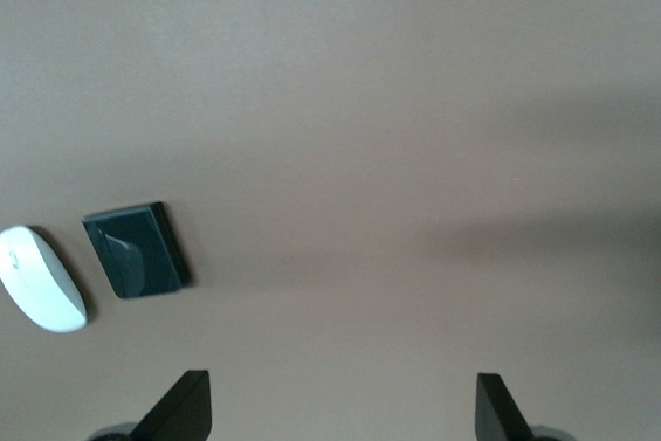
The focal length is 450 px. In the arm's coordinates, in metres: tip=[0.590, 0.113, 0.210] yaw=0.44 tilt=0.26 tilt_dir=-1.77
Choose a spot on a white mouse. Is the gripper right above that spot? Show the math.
White mouse: at (35, 276)
Where the gripper would land: (403, 208)
Offset right in the picture: about -0.345 m
Offset up in the picture: about -0.075 m
Picture right, in the arm's axes = (cos(yaw), sin(yaw)) = (cos(0.44), sin(0.44)) = (0.905, 0.426)
Picture up, in the arm's axes = (-sin(yaw), cos(yaw)) = (-0.426, 0.905)
Move = offset right * picture right + offset up * picture up = -0.345 * (0.905, 0.426) + (-0.075) * (-0.426, 0.905) = (-0.280, -0.215) m
New position = tip + move = (0.590, 0.113) + (-0.280, -0.215) = (0.310, -0.102) m
Length of the move = sqrt((-0.280)^2 + (-0.215)^2) = 0.353 m
Lined up (within 0.02 m)? 0.353 >= 0.02, so no
